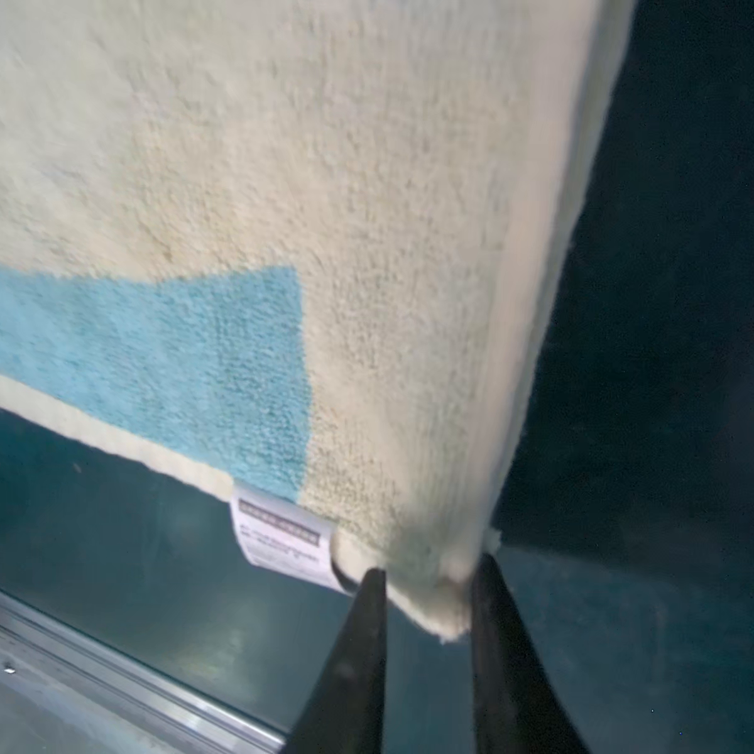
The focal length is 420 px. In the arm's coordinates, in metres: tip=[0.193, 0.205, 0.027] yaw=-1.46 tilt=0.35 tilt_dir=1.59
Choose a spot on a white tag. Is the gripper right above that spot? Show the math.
White tag: at (284, 538)
Spot straight below the gripper: (411, 579)
Gap right in the picture ≈ -0.034 m
Gap up in the picture ≈ 0.000 m
Picture right, in the arm's axes = (cos(yaw), sin(yaw)) = (cos(-1.46), sin(-1.46)) = (0.111, -0.994)
Picture up, in the arm's axes = (-sin(yaw), cos(yaw)) = (0.994, 0.111)
Move = gap right · picture right + gap up · picture up = -0.034 · (0.111, -0.994) + 0.000 · (0.994, 0.111) = (-0.004, 0.034) m
New position = tip + move = (0.193, 0.205) + (-0.004, 0.034) = (0.189, 0.239) m
Length of the move = √((-0.004)² + 0.034²) = 0.034 m
Lined up (within 0.02 m)? 0.034 ≥ 0.02, so no
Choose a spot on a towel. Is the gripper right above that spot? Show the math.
Towel: at (208, 229)
Spot straight below the gripper: (411, 579)
Gap right in the picture ≈ -0.041 m
Gap up in the picture ≈ 0.072 m
Picture right, in the arm's axes = (cos(yaw), sin(yaw)) = (cos(-1.46), sin(-1.46)) = (0.111, -0.994)
Picture up, in the arm's axes = (-sin(yaw), cos(yaw)) = (0.994, 0.111)
Move = gap right · picture right + gap up · picture up = -0.041 · (0.111, -0.994) + 0.072 · (0.994, 0.111) = (0.067, 0.049) m
New position = tip + move = (0.193, 0.205) + (0.067, 0.049) = (0.260, 0.254) m
Length of the move = √(0.067² + 0.049²) = 0.083 m
Lined up (within 0.02 m)? 0.083 ≥ 0.02, so no
